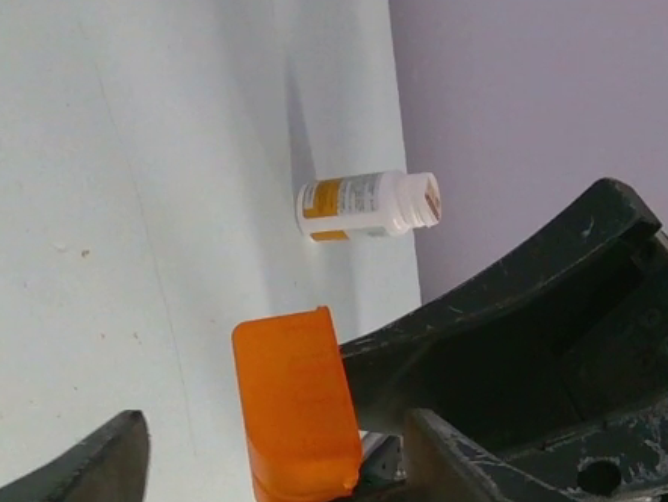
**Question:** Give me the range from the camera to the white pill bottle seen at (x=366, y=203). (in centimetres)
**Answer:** 49.4 cm

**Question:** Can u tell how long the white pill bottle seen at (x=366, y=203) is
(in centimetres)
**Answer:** 11.4 cm

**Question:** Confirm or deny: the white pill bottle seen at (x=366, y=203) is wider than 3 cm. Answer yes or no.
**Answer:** yes

